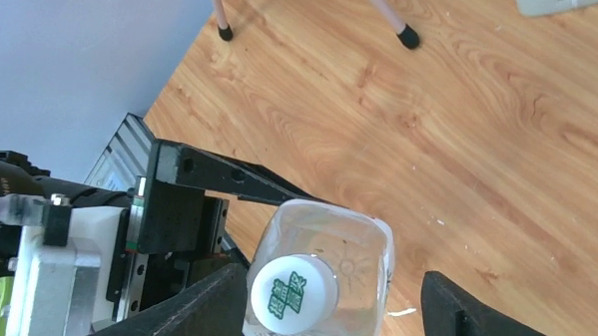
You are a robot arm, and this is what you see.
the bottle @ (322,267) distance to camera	6.3 inches
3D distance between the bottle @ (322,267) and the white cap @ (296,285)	0.5 inches
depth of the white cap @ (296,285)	6.1 inches
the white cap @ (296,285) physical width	1.3 inches
